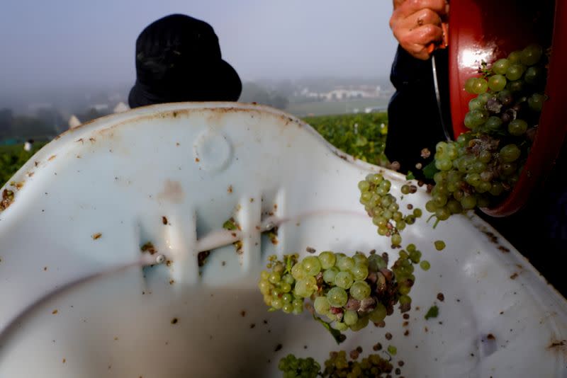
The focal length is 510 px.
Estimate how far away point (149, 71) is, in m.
0.781
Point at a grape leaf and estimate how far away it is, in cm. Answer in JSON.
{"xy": [332, 330], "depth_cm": 54.9}
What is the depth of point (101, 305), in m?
0.529
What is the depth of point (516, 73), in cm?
54.3
